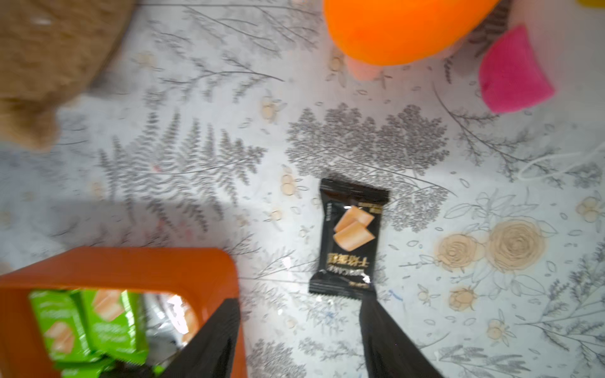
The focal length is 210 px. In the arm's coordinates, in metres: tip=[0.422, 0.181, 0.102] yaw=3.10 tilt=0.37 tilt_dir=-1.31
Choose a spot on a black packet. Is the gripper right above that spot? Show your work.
Black packet: at (343, 276)
Going straight down, the gripper lands at: (312, 241)
Gap right in the image ≈ 0.025 m
Gap up in the image ≈ -0.019 m
Image right, in the arm's axes = (cos(yaw), sin(yaw)) = (cos(3.10), sin(3.10)) = (-0.999, 0.042)
Image up, in the arm's axes = (-sin(yaw), cos(yaw)) = (-0.042, -0.999)
Move = gap right * image right + gap up * image up = 0.025 * (-0.999, 0.042) + (-0.019) * (-0.042, -0.999) = (-0.024, 0.020) m
Target = tip + move = (0.422, 0.181) + (-0.024, 0.020) = (0.398, 0.201) m
Distance to move = sqrt((-0.024)^2 + 0.020^2) = 0.031 m
Lined up (within 0.02 m)? 0.031 >= 0.02, so no
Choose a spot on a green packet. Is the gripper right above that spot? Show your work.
Green packet: at (112, 307)
Going straight down, the gripper lands at: (312, 241)
Gap right in the image ≈ -0.163 m
Gap up in the image ≈ -0.052 m
Image right, in the arm's axes = (cos(yaw), sin(yaw)) = (cos(3.10), sin(3.10)) = (-0.999, 0.042)
Image up, in the arm's axes = (-sin(yaw), cos(yaw)) = (-0.042, -0.999)
Move = gap right * image right + gap up * image up = -0.163 * (-0.999, 0.042) + (-0.052) * (-0.042, -0.999) = (0.165, 0.045) m
Target = tip + move = (0.422, 0.181) + (0.165, 0.045) = (0.587, 0.226) m
Distance to move = sqrt(0.165^2 + 0.045^2) = 0.171 m
Lined up (within 0.02 m)? 0.171 >= 0.02, so no
